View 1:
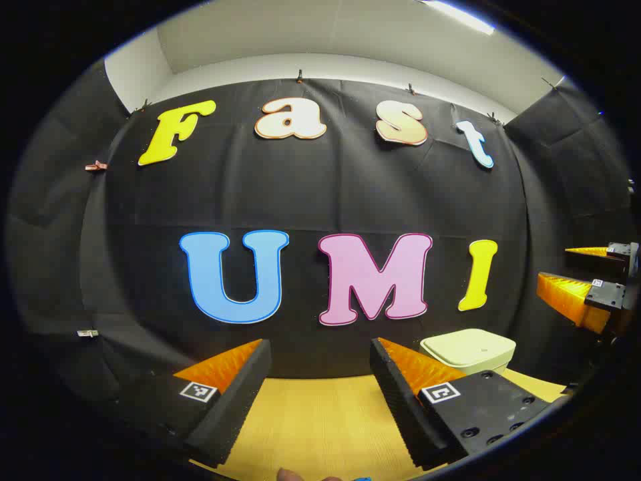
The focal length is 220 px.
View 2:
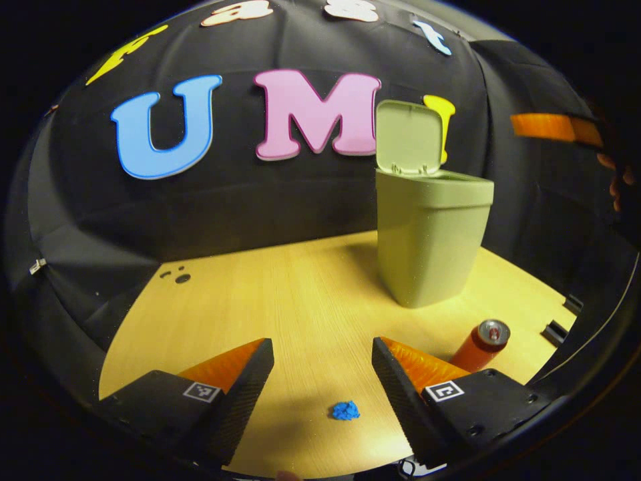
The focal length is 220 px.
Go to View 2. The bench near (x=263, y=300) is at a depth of 17.6 inches.
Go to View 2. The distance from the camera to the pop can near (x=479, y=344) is 6.8 inches.
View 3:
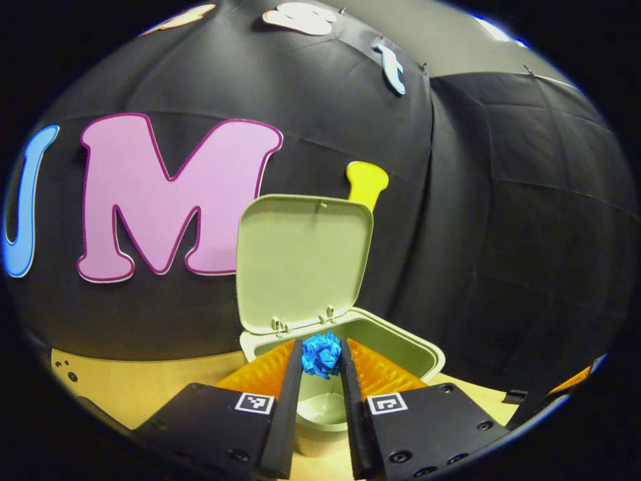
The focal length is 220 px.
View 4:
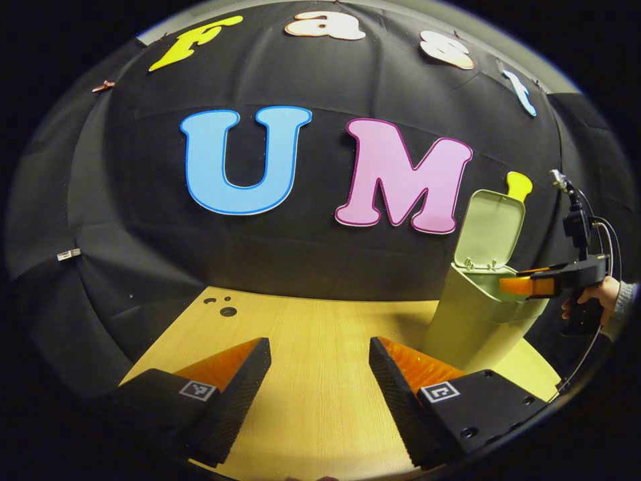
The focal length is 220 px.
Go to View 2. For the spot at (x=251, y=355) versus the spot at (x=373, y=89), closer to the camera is the spot at (x=251, y=355).
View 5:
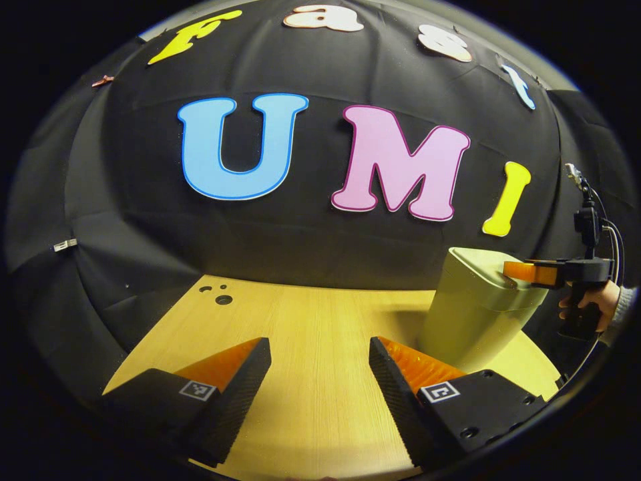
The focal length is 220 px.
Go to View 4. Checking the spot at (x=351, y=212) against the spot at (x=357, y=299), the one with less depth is the spot at (x=351, y=212).
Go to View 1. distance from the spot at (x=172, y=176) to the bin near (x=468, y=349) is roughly 40.0 inches
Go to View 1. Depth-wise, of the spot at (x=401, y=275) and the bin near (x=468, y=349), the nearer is the bin near (x=468, y=349).
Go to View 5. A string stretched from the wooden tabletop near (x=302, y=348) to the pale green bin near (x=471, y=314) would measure 14.1 inches.
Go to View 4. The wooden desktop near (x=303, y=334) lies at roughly 20.4 inches from the camera.
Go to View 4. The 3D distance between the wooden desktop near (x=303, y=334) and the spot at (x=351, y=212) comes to 15.0 inches.
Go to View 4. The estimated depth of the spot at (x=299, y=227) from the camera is 21.0 inches.
